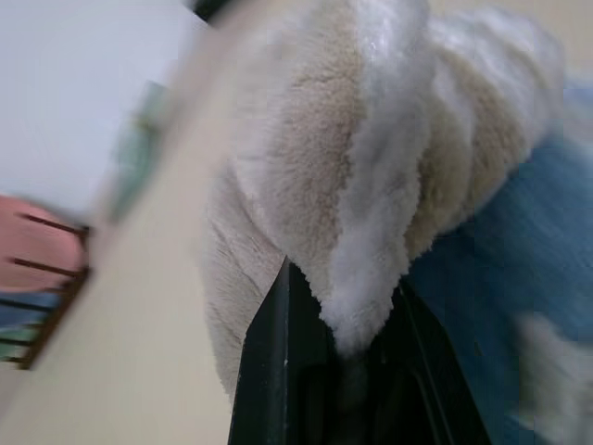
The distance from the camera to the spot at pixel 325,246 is 6.2 centimetres.
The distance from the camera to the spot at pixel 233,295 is 10.4 centimetres.
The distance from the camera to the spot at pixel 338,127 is 6.1 centimetres.
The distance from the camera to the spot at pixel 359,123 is 5.9 centimetres.
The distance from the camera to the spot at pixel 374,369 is 6.0 centimetres.
